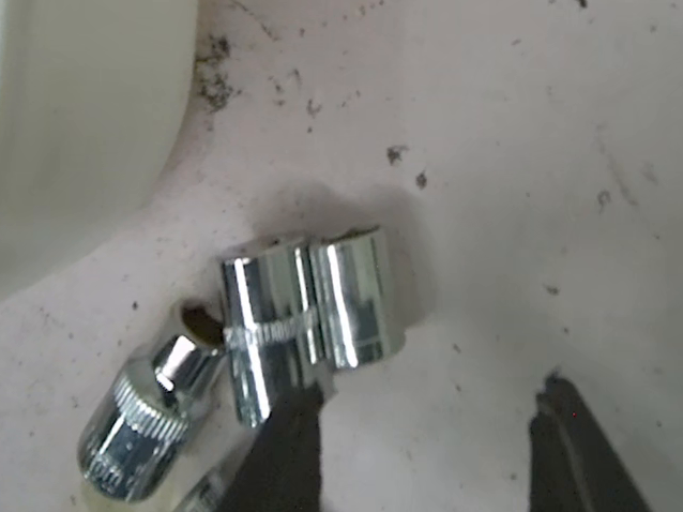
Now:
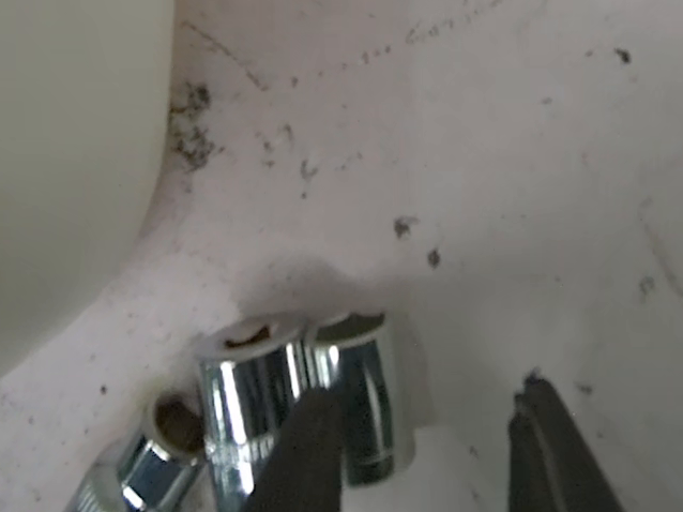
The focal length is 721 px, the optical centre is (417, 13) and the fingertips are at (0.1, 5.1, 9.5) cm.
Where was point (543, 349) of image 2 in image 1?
[516, 256]
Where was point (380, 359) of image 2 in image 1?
[375, 263]
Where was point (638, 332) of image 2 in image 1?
[597, 238]
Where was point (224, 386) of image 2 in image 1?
[237, 279]
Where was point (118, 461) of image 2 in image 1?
[150, 354]
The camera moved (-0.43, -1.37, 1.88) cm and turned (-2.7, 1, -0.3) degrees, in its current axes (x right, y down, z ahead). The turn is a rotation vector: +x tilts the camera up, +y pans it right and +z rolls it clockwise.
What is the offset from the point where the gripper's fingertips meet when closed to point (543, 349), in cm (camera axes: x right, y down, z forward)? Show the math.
In image 1: (516, 256)
Lens distortion: small
Without the rotation = (516, 256) rotated by (2.7, -1, 0.3) degrees = (501, 219)
Parallax in y = 219 − 349 = -130 px
Pixels from centre = 219 − 13 = 206 px
Depth = (focal length × move down − pixels from centre × move ahead) ÷ parallax = (721 × (-1.37) − 206 × 1.88) ÷ (-130) = (-987.77 − 387.28) ÷ (-130) = -1375.05 ÷ (-130) = 10.6 cm
Right of the camera ≈ 1.9 cm
Down from the camera ≈ 4.6 cm
Offset = (right, down, depth) − fingertips = (1.9, 4.6, 10.6) − (0.1, 5.1, 9.5) = (1.8, -0.5, 1.1) cm
Would the fingertips close on that exact spot? maybe
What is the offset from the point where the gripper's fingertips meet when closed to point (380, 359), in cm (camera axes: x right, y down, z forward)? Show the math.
In image 1: (375, 263)
Lens distortion: small
Without the rotation = (375, 263) rotated by (2.7, -1, 0.3) degrees = (362, 226)
Parallax in y = 226 − 359 = -133 px
Pixels from centre = 226 − 13 = 213 px
Depth = (focal length × move down − pixels from centre × move ahead) ÷ parallax = (721 × (-1.37) − 213 × 1.88) ÷ (-133) = (-987.77 − 400.44) ÷ (-133) = -1388.21 ÷ (-133) = 10.4 cm
Right of the camera ≈ -0.5 cm
Down from the camera ≈ 4.7 cm
Offset = (right, down, depth) − fingertips = (-0.5, 4.7, 10.4) − (0.1, 5.1, 9.5) = (-0.6, -0.4, 0.9) cm
Would the fingertips close on that exact spot? maybe
